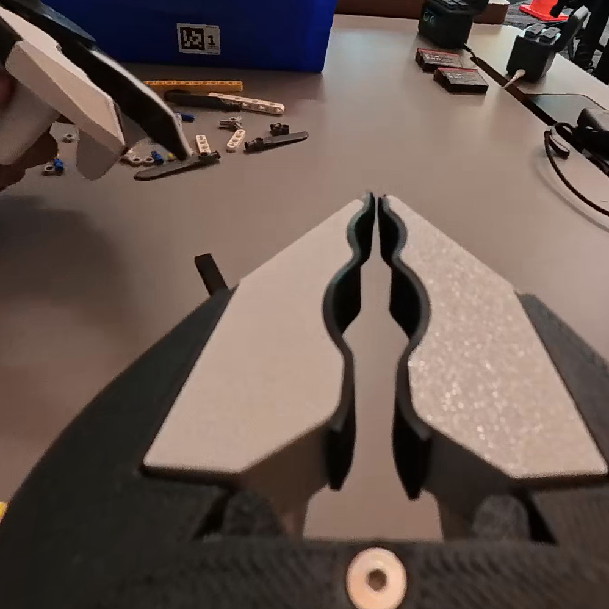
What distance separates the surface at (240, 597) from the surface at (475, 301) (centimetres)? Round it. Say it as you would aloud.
six centimetres
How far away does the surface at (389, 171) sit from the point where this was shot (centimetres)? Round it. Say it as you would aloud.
forty centimetres
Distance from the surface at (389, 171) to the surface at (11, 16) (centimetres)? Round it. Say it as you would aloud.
twenty-six centimetres
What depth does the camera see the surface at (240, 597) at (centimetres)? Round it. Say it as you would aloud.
five centimetres
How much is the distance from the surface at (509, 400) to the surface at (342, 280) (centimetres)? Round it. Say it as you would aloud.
four centimetres
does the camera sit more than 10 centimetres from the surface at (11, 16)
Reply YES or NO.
YES
